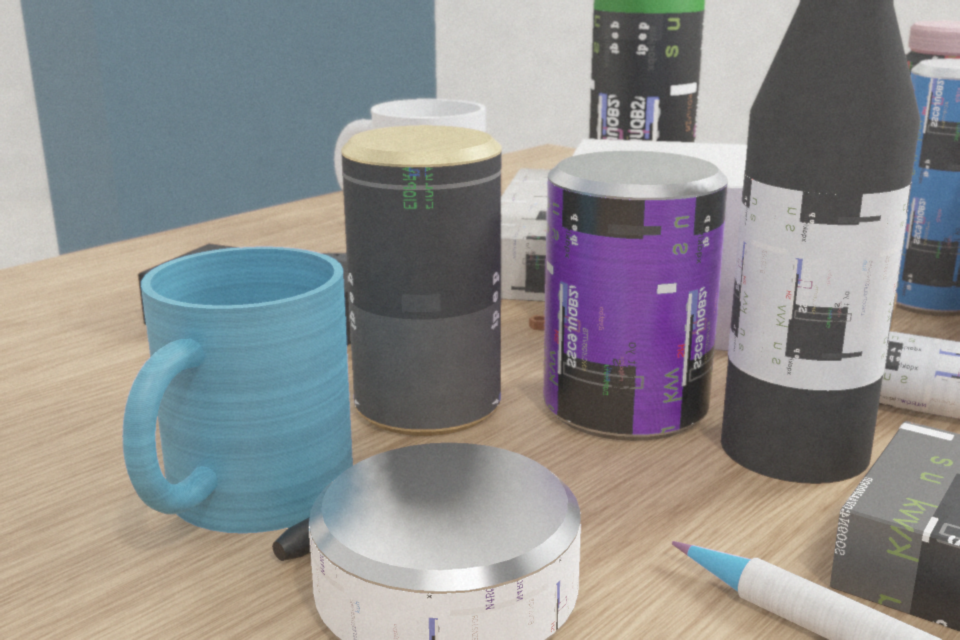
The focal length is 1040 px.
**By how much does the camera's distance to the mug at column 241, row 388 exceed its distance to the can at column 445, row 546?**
~0.051 m

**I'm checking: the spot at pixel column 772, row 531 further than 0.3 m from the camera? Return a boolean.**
true

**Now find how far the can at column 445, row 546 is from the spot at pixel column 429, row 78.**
~2.250 m

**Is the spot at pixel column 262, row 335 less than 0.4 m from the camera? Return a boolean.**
true

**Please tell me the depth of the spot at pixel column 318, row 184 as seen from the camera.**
~2.286 m

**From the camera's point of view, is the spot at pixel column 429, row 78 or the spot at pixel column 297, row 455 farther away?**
the spot at pixel column 429, row 78

